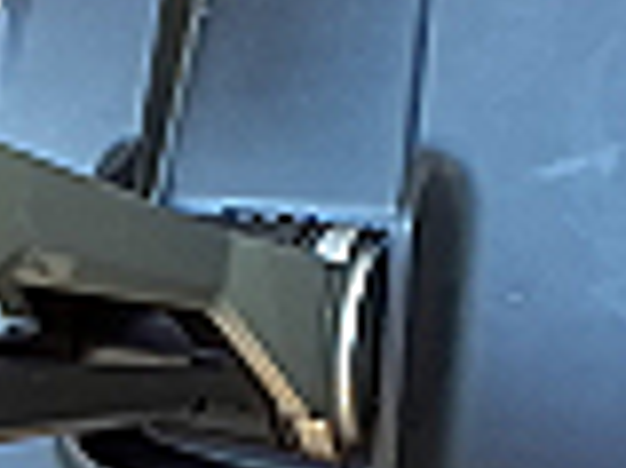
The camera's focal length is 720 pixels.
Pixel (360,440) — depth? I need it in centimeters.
About 36.7 cm
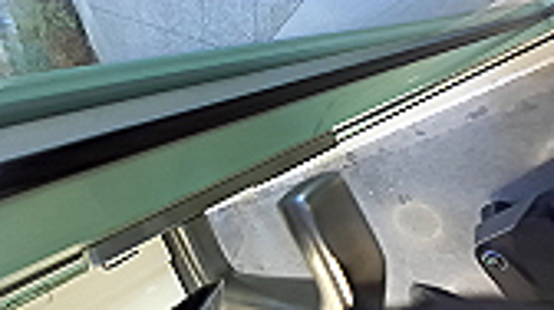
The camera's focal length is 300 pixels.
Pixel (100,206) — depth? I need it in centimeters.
About 14.6 cm
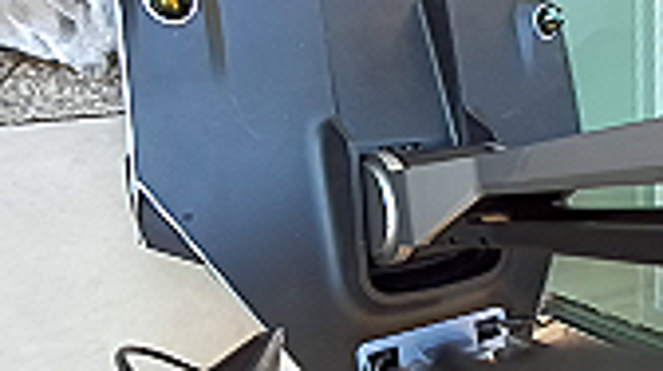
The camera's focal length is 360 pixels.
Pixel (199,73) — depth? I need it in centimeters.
About 38.7 cm
